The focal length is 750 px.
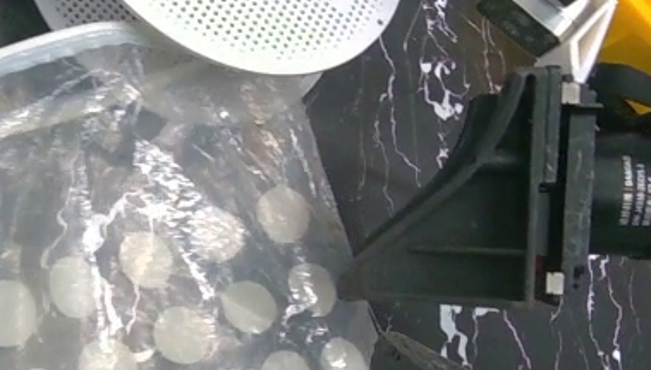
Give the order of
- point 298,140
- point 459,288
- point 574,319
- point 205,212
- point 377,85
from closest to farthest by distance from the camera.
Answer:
point 459,288, point 205,212, point 298,140, point 377,85, point 574,319

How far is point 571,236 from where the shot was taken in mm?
323

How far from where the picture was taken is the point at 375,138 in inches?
18.58

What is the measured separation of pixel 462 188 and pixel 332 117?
141 millimetres

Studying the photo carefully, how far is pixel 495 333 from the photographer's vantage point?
47.8 cm

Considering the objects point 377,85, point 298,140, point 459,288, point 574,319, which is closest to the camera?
point 459,288

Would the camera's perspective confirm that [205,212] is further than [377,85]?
No

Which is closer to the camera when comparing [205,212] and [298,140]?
[205,212]

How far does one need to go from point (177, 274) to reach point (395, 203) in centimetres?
15.6

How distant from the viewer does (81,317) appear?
1.080 feet

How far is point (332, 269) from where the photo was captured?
1.330 ft

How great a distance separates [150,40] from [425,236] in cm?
15.4

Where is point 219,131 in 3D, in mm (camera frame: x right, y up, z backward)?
(-57, 28, -393)

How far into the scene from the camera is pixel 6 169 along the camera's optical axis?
1.062 feet

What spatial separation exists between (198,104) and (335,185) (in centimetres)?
10.0

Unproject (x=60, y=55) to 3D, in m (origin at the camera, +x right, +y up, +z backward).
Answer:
(-0.118, 0.059, -0.323)

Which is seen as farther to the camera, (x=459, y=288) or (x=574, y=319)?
(x=574, y=319)

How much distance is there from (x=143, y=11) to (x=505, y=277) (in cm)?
19.3

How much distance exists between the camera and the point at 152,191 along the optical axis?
0.364 m

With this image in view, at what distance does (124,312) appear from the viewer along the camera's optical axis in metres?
0.342

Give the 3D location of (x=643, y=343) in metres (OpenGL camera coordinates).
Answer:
(0.210, -0.109, -0.549)

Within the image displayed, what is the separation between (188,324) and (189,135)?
9.7 centimetres

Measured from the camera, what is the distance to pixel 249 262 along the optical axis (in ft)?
1.250
